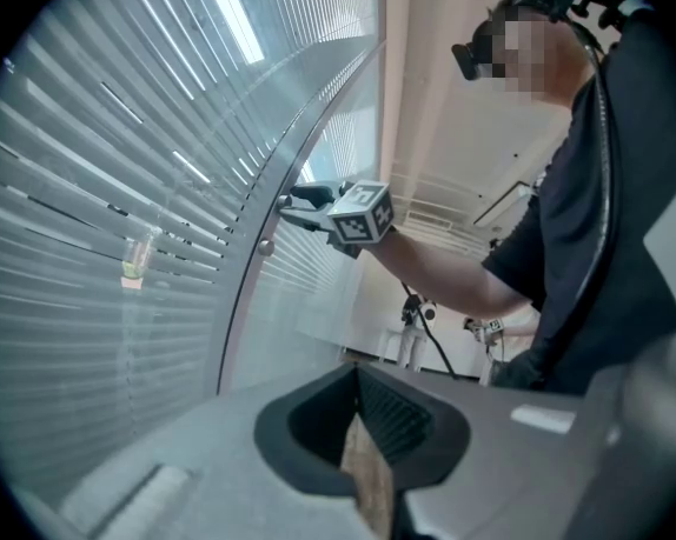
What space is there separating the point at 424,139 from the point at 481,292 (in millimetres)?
2729

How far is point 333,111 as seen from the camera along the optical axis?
445mm

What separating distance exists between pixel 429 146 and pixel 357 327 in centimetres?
326.3

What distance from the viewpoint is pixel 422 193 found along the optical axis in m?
3.064

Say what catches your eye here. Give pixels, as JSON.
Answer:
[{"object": "cable", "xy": [426, 330]}]

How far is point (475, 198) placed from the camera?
2567mm

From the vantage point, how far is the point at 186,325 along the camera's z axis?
0.218 meters

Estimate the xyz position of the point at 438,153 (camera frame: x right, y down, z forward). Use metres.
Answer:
(1.464, -1.739, 2.137)

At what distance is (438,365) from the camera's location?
288.7 cm

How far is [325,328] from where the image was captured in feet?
3.870

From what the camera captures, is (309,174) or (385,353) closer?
(309,174)

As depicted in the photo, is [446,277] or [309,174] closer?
[446,277]

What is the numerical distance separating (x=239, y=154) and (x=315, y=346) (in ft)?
3.296

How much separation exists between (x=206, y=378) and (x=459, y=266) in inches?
20.27

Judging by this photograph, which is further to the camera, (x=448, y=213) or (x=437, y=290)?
(x=448, y=213)

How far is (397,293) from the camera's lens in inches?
131.53

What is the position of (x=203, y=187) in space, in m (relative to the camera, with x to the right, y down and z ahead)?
(-0.185, -0.114, 0.201)

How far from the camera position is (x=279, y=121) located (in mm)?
288
